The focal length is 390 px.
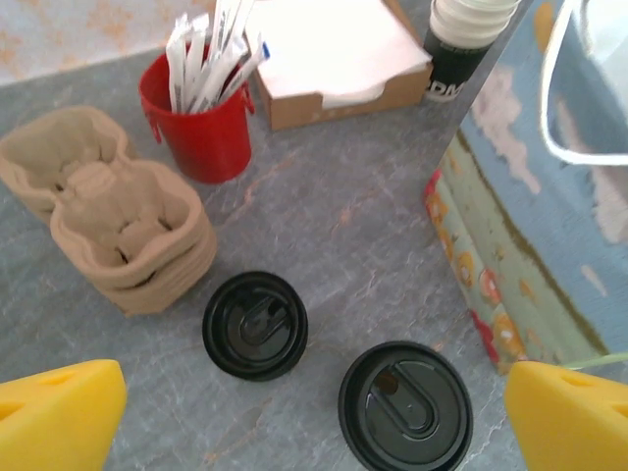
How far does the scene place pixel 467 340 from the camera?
385 mm

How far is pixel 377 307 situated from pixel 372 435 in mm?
168

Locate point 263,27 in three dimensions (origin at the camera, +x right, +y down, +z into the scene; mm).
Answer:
(-60, -275, 505)

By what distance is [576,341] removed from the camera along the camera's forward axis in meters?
0.260

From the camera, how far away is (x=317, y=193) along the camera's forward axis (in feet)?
1.480

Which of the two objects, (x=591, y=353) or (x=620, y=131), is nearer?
(x=620, y=131)

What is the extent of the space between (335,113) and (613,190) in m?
0.332

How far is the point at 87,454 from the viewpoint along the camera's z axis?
81 millimetres

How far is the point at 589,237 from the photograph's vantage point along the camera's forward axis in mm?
233

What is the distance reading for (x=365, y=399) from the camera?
0.243 meters

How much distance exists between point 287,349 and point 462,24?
0.381 meters

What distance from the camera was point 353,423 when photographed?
0.247m

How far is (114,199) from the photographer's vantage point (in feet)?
1.089

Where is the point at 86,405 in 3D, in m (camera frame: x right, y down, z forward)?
(-0.047, 0.035, 0.080)

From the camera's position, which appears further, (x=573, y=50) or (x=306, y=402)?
(x=306, y=402)

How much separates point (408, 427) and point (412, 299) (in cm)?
17.4

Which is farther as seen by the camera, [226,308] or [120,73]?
[120,73]

